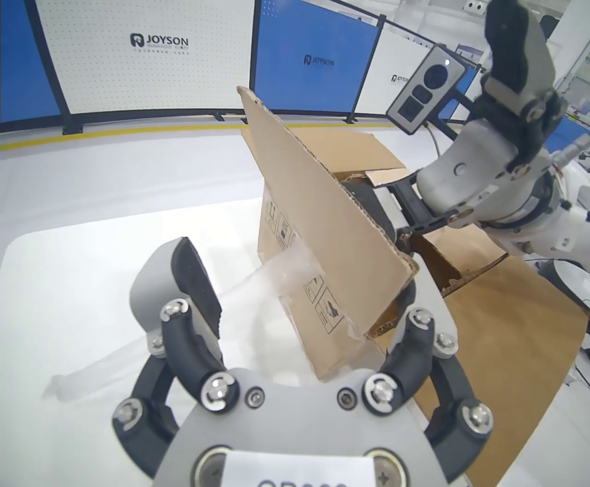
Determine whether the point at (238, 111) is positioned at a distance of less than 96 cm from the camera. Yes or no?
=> no
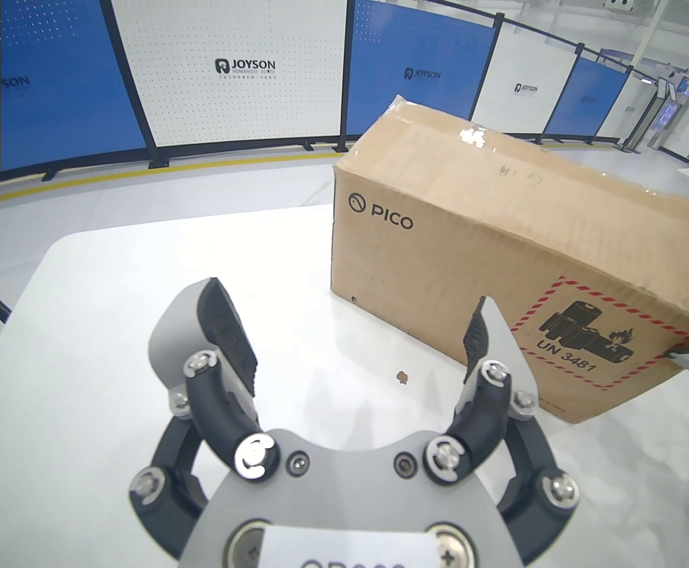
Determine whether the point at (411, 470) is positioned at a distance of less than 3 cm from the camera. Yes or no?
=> no
